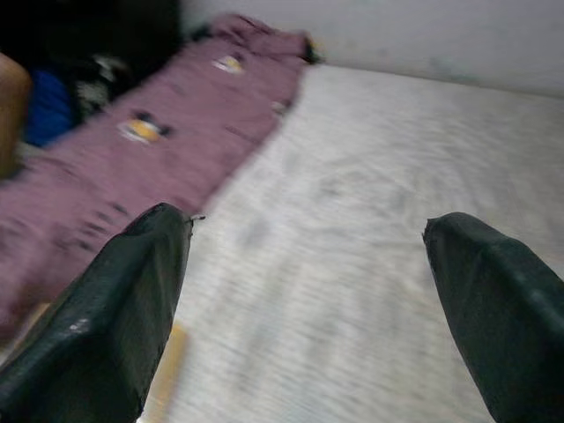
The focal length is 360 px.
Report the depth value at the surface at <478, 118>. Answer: roughly 1014 millimetres
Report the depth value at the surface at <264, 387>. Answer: roughly 390 millimetres
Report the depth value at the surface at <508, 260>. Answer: roughly 69 millimetres
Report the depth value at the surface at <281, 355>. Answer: roughly 420 millimetres
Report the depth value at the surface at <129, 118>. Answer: roughly 854 millimetres
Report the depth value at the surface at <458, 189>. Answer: roughly 722 millimetres
